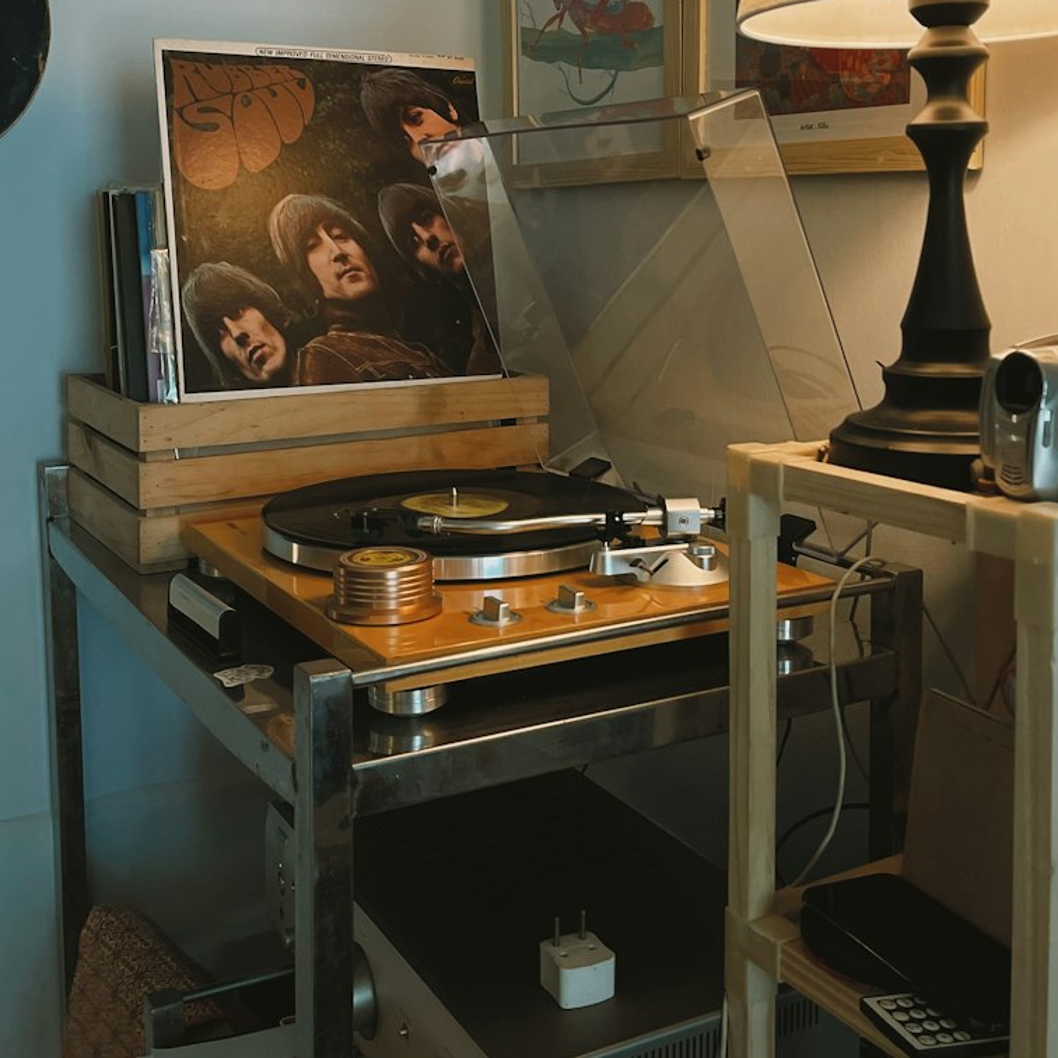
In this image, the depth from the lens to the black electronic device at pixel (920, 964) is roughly 114 centimetres.
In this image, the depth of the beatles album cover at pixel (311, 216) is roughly 178 centimetres.
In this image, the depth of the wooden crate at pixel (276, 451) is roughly 165 centimetres.
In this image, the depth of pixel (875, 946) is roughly 115 centimetres.
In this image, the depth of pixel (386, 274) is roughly 181 centimetres.
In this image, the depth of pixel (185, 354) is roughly 166 centimetres.
